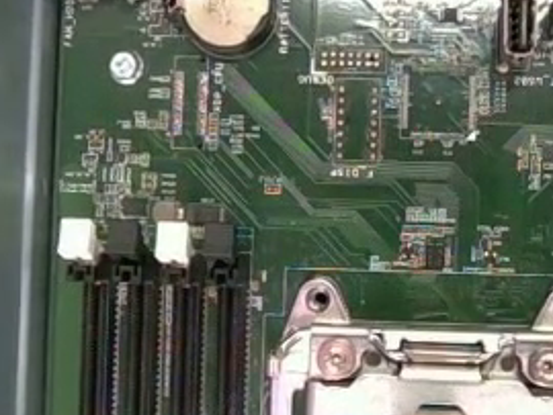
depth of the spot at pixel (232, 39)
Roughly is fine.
18 centimeters

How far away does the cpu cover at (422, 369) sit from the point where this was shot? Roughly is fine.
17 centimeters

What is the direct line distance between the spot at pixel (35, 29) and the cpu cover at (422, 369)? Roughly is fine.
12 centimeters

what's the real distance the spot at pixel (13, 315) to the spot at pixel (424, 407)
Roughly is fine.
9 centimeters

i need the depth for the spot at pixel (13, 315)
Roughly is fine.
18 centimeters

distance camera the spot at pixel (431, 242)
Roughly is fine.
18 centimeters

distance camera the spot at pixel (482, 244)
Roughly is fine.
18 centimeters

